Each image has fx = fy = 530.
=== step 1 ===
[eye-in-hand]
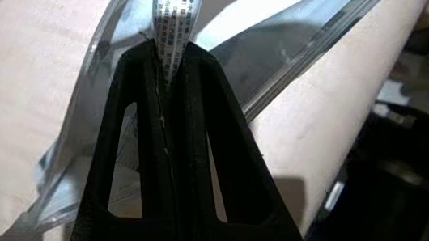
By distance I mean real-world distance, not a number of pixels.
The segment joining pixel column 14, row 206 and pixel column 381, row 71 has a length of 20.6 cm.
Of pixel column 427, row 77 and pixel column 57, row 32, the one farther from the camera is pixel column 427, row 77.
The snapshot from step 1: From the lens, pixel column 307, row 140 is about 28.5 cm away.
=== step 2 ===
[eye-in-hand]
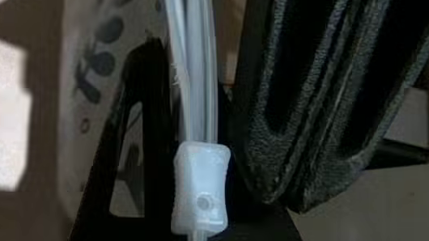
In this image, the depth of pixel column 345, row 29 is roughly 8.1 cm.
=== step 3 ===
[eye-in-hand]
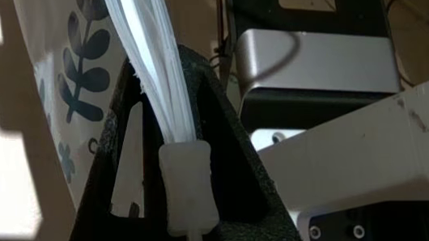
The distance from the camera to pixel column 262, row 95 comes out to 43.6 cm.
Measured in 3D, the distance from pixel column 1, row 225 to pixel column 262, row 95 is 24.9 cm.
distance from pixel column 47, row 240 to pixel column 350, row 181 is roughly 16.3 cm
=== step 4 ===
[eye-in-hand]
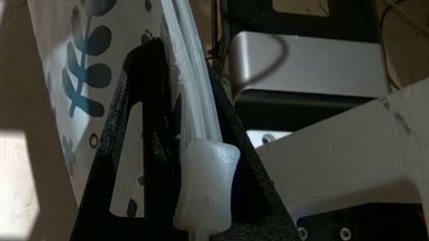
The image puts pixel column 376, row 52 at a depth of 49.3 cm.
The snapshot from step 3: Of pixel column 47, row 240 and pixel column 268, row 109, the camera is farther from pixel column 268, row 109.
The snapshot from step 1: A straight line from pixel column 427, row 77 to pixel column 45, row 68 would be 66.4 cm long.
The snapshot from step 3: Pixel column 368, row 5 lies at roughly 50.2 cm from the camera.
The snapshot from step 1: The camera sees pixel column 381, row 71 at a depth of 29.5 cm.
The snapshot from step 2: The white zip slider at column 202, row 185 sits 7.4 cm from the camera.
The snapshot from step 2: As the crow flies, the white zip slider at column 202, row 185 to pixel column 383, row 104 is 3.2 cm.
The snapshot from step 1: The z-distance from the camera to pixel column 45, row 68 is 27.2 cm.
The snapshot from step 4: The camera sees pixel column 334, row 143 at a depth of 31.1 cm.
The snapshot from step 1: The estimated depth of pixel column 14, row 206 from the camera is 27.1 cm.
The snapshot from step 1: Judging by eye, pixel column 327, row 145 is 28.8 cm from the camera.
